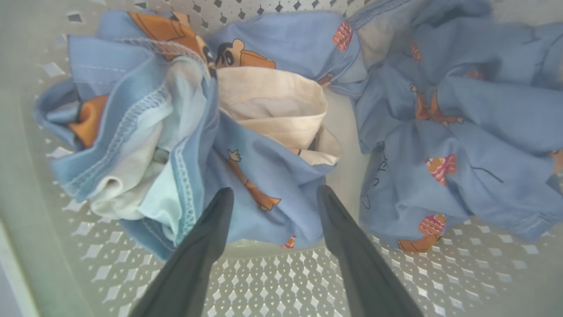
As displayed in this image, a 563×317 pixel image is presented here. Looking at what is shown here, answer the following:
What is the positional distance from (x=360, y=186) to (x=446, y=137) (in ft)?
0.264

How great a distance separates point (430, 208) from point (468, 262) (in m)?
0.073

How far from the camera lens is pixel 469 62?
0.108 m

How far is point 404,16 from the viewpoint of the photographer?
12.7 cm

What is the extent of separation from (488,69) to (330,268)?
17.3 cm

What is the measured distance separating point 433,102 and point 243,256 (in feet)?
0.606

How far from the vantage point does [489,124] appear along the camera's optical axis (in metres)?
0.096

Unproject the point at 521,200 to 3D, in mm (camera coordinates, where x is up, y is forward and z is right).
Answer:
(-21, 93, 108)

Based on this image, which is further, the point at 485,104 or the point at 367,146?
the point at 367,146

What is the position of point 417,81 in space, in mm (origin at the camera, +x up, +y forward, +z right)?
(44, 133, 84)

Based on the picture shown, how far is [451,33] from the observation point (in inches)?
4.63

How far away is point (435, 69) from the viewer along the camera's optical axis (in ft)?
0.404

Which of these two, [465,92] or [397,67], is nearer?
[465,92]

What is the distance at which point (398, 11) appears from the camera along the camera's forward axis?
0.409 feet

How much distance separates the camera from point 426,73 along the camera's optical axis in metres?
0.127

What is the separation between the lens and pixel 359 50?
15.0cm

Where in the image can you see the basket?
(286,273)

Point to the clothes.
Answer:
(462,123)
